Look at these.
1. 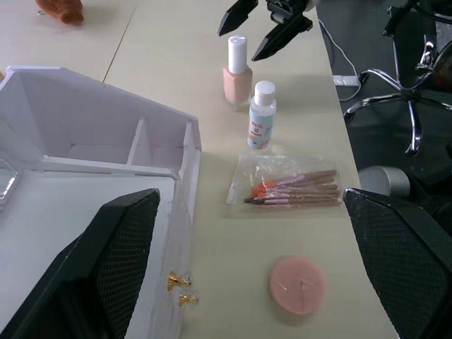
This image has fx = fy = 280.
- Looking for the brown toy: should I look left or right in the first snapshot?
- Left
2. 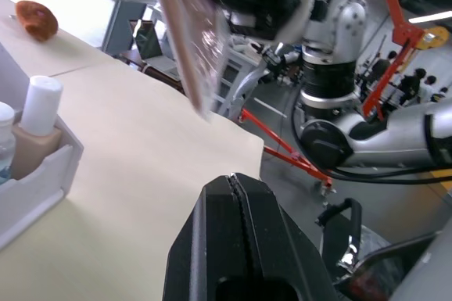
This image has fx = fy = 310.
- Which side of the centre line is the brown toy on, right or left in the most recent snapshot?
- Left
